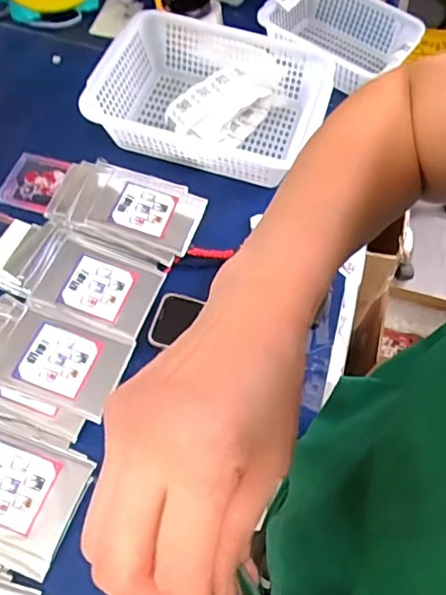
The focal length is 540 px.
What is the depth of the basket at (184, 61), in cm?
86.9
